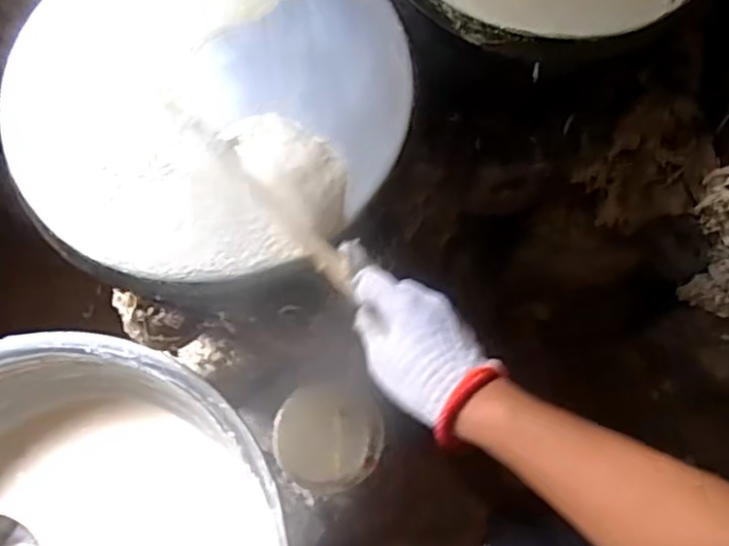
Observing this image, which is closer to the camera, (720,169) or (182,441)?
(720,169)

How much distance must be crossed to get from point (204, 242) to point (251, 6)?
0.24m

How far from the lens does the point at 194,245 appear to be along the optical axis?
0.57 metres

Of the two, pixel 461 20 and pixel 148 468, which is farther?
pixel 148 468

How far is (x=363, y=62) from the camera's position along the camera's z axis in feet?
1.98

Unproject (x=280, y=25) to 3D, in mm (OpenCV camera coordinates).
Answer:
(-78, -234, 616)

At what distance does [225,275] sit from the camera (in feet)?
1.83

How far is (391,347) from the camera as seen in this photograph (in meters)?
0.48

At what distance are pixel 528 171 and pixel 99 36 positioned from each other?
0.58 meters

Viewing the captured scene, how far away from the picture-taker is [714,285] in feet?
3.09

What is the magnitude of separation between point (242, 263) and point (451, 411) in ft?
0.74

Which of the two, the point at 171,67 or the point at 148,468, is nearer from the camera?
the point at 171,67

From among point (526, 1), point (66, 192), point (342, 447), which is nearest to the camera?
point (66, 192)

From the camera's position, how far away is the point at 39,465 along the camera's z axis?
2.777 ft

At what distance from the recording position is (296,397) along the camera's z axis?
96.7 cm

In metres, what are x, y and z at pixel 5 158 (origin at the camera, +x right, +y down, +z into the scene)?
(-0.322, -0.104, 0.603)

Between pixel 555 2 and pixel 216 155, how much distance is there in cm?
37.2

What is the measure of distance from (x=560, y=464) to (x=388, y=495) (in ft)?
3.09

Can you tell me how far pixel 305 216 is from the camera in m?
0.54

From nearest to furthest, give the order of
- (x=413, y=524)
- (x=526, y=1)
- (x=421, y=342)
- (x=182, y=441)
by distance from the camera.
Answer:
(x=421, y=342) < (x=526, y=1) < (x=182, y=441) < (x=413, y=524)

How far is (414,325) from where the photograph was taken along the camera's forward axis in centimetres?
46.8

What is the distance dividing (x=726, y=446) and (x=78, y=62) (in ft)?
4.61

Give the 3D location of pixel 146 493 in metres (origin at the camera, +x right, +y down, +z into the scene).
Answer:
(-0.273, 0.276, 0.849)
